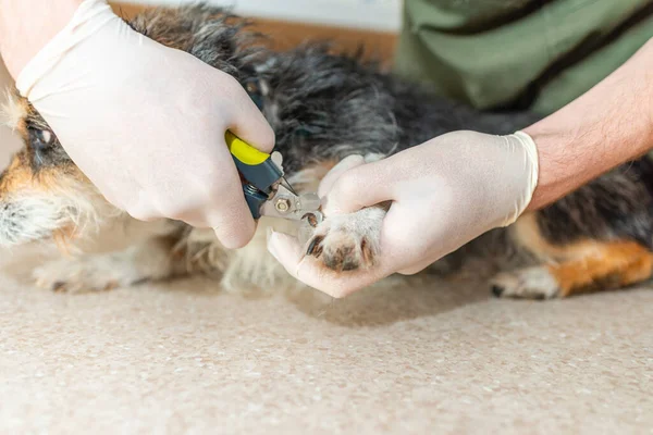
The depth of the white latex glove at pixel <422, 203> is 59 centimetres.
